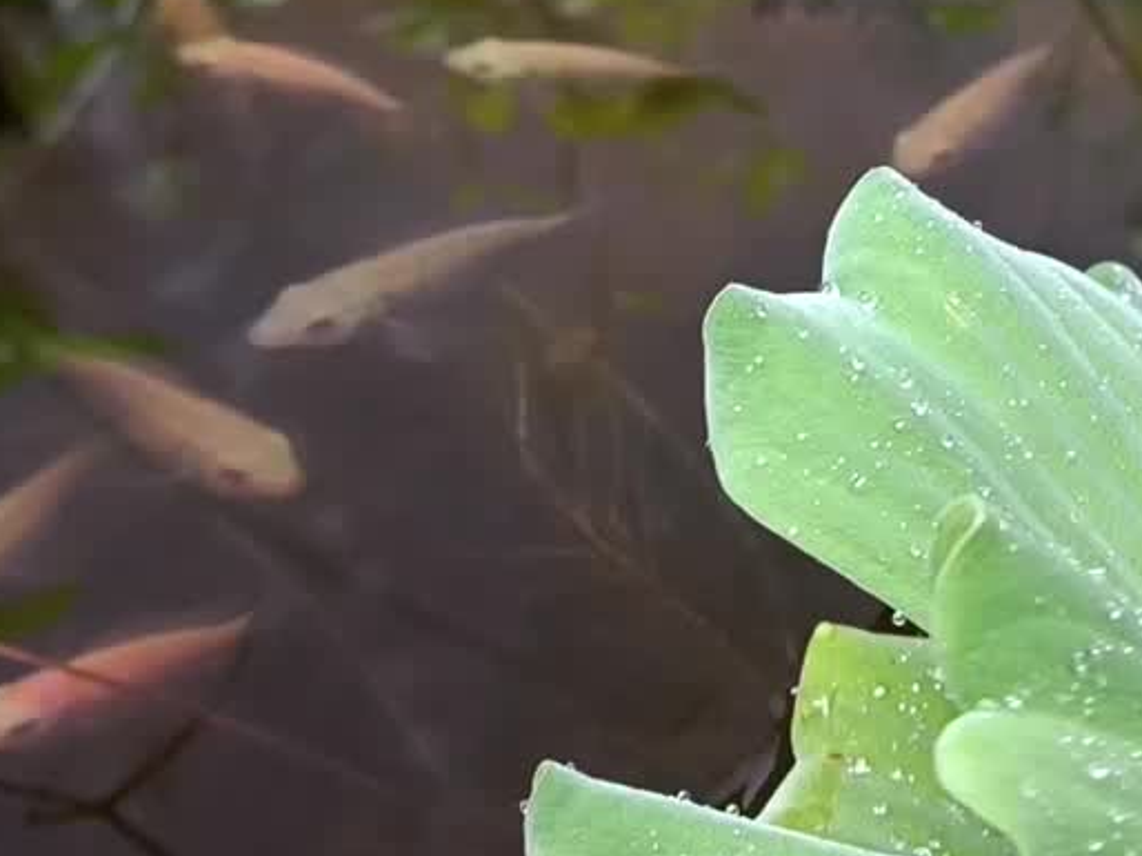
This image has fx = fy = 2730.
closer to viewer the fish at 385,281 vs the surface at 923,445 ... The surface at 923,445
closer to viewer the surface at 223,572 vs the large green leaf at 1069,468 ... The large green leaf at 1069,468
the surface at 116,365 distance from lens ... 46 centimetres
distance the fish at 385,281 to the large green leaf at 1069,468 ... 18 centimetres
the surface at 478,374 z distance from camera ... 45 centimetres
